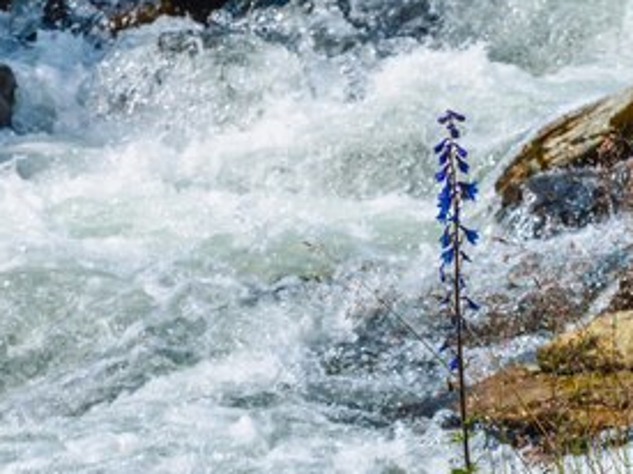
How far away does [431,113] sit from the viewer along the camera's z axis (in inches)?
363

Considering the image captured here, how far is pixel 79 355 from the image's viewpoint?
680cm

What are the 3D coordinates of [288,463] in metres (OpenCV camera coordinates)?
(-0.09, 0.77, 5.67)

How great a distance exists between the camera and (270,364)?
258 inches

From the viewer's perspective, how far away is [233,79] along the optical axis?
32.5ft

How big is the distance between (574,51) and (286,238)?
3.05m

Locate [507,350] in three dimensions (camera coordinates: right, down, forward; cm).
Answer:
(71, 43, 615)

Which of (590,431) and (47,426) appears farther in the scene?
(47,426)

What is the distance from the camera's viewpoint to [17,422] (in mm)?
6301

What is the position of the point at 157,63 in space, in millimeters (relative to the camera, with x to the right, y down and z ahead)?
(-968, -1063, 10166)

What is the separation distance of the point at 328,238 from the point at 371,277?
24.3 inches

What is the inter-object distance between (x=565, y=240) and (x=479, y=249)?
0.38 m

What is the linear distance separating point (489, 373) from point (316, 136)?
11.3 ft

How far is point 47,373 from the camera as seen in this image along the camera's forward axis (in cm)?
671

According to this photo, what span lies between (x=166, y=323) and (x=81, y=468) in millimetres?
1337

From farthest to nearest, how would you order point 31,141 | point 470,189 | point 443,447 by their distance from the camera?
point 31,141
point 443,447
point 470,189

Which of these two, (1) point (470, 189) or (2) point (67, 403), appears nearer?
(1) point (470, 189)

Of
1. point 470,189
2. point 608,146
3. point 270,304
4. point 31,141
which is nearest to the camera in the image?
point 470,189

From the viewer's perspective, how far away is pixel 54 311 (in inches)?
280

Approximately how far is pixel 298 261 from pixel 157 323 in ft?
2.94

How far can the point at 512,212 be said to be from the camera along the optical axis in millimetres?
7575

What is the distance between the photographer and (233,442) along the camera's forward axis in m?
5.84
